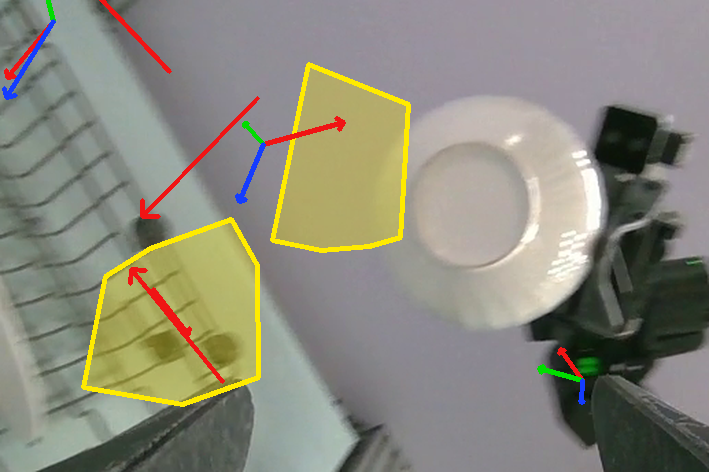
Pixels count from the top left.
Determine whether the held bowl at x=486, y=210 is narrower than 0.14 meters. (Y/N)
Y

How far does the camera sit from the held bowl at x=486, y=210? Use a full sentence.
Along the camera's viewing axis, the held bowl at x=486, y=210 is 0.247 meters out.

